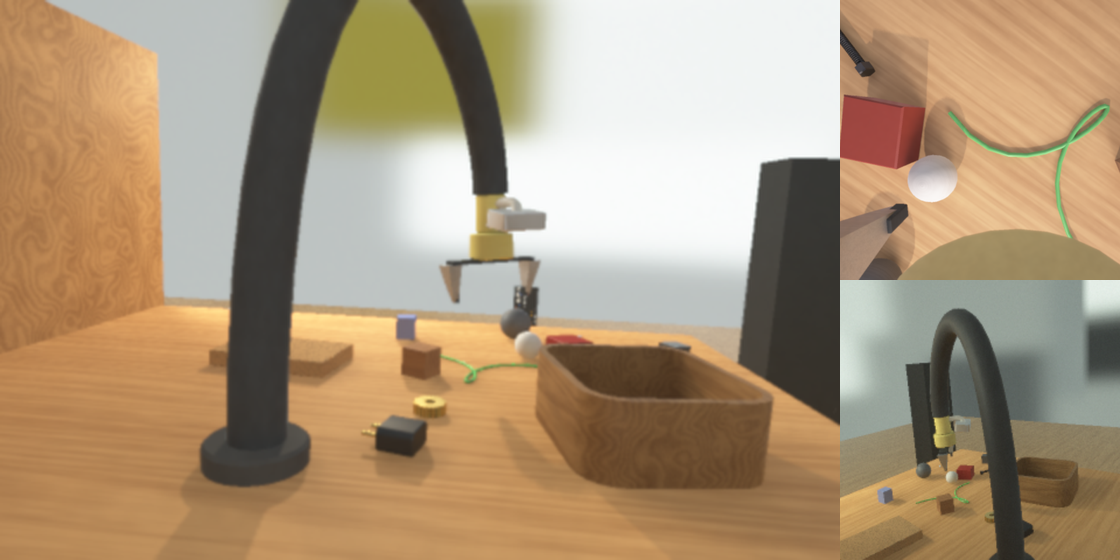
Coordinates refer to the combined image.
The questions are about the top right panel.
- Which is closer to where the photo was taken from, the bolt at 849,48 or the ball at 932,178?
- The ball is nearer.
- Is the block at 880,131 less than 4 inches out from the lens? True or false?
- False
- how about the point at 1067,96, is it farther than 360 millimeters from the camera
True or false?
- False
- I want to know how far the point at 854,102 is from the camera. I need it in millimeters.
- Approximately 181 millimeters.
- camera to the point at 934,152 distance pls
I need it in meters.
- The camera is 0.211 meters from the point at 934,152.
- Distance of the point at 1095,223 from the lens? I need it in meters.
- Its depth is about 0.183 meters.
